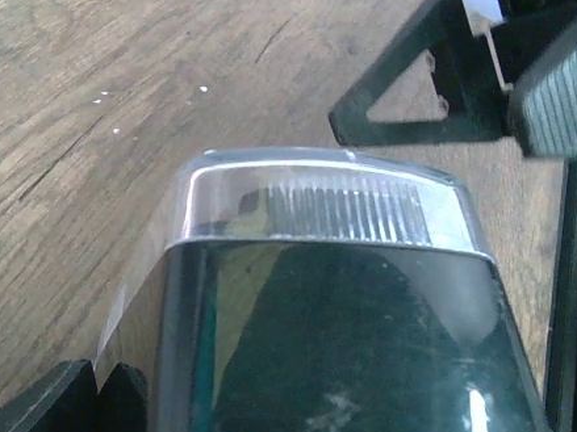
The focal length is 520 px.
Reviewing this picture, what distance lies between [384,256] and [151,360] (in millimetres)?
33

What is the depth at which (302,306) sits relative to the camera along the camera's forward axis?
0.065 m

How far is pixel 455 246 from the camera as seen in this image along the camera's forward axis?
7.3 cm

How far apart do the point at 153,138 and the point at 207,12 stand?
135 mm

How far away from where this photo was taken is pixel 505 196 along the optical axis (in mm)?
384

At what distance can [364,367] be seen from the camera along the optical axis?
0.062 meters

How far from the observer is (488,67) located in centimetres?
21.7

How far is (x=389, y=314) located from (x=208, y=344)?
2.3 centimetres

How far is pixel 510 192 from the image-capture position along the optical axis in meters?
0.388

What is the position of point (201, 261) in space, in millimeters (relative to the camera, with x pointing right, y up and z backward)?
(-11, -6, -66)

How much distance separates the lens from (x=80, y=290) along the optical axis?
243mm

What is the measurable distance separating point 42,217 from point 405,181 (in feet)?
0.749

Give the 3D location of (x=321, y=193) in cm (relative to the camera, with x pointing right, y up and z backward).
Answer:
(0.5, 0.3, -7.3)

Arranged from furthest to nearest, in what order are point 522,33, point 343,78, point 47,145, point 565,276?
point 343,78
point 565,276
point 47,145
point 522,33

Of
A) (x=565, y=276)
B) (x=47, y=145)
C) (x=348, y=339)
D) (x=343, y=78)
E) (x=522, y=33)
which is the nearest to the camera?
(x=348, y=339)

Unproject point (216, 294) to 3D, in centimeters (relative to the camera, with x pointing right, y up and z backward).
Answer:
(-0.9, -1.0, -6.4)

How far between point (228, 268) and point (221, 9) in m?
0.367

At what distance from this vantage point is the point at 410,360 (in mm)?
63

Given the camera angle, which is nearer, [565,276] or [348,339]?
[348,339]

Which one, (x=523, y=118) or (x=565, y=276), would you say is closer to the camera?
(x=523, y=118)

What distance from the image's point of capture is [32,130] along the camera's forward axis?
27.9 centimetres

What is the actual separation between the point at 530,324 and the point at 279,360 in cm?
30.9

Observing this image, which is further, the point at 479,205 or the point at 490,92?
the point at 479,205
